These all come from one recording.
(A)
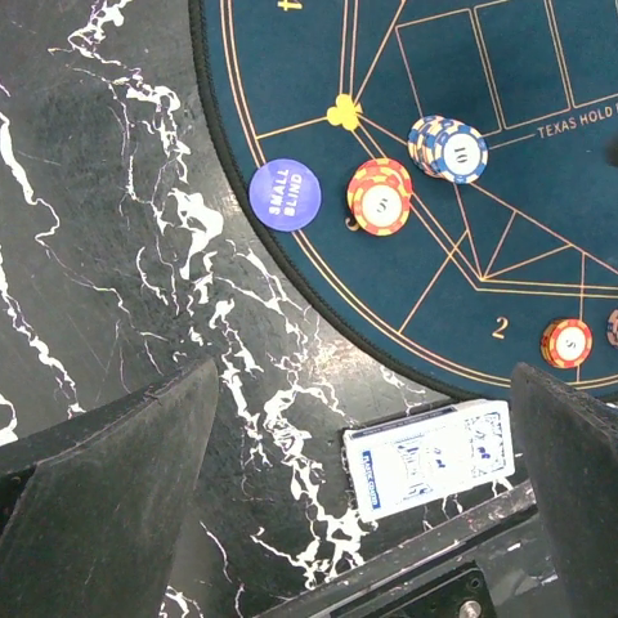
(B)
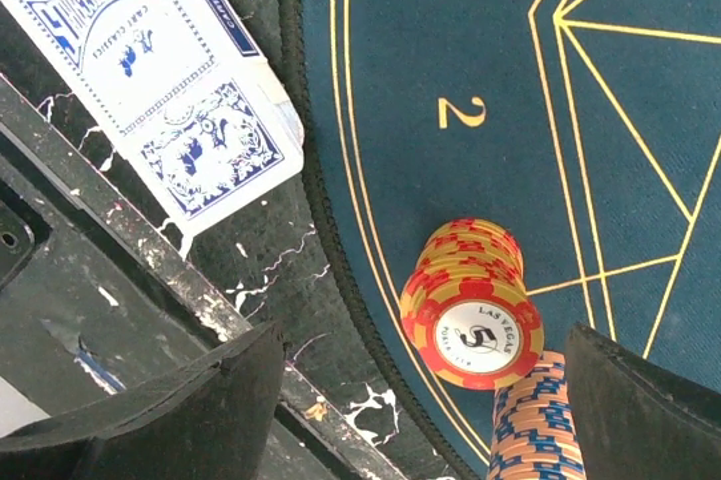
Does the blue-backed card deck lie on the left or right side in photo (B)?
Left.
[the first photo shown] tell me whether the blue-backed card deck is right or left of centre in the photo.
Right.
